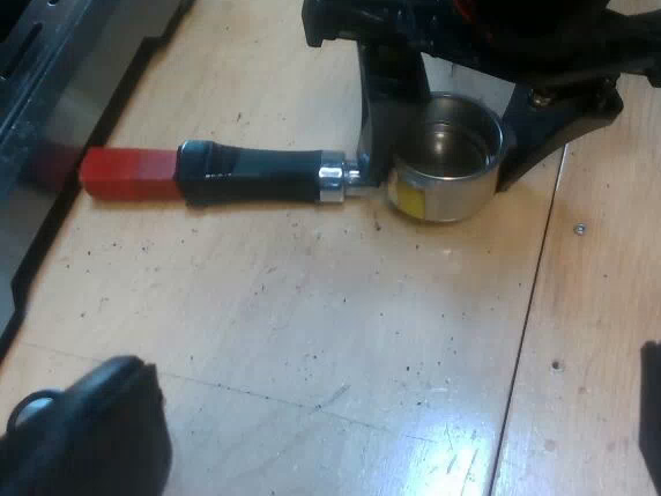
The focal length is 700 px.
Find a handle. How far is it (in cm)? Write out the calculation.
Pixel: (216, 172)
Edge pixels: (176, 172), (320, 172)
Size in pixels = 320 - 176 = 144 px
True size ≈ 6.9 cm
Distance = focal length · true size / size in pixels = 700 · 6.9 / 144 = 33.5 cm
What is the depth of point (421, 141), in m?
0.343
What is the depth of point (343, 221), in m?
0.354
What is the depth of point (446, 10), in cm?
24.8
